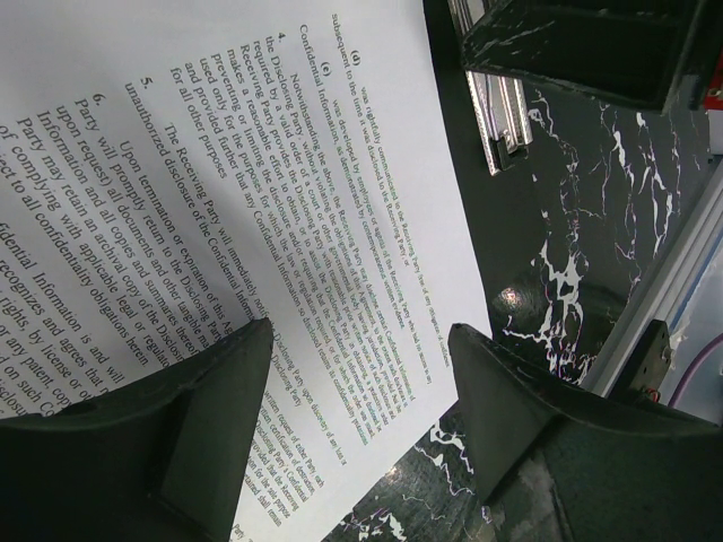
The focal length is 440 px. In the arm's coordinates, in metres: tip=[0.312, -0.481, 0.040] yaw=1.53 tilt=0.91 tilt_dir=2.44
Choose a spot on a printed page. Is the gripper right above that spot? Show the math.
Printed page: pixel (219, 164)
Going straight down, the gripper lands at: (319, 316)
Gap right in the image ≈ -0.036 m
Gap up in the image ≈ 0.054 m
Image right, in the arm's axes = (cos(yaw), sin(yaw)) = (cos(1.53), sin(1.53)) = (0.041, 0.999)
Image up, in the arm's axes = (-sin(yaw), cos(yaw)) = (-0.999, 0.041)
Move = gap right × image right + gap up × image up = -0.036 × (0.041, 0.999) + 0.054 × (-0.999, 0.041) = (-0.055, -0.034) m
Goal = tip + move = (0.312, -0.481) + (-0.055, -0.034) = (0.257, -0.515) m
Length of the move = √((-0.055)² + (-0.034)²) = 0.065 m
Lined up (within 0.02 m)? 0.065 ≥ 0.02, so no
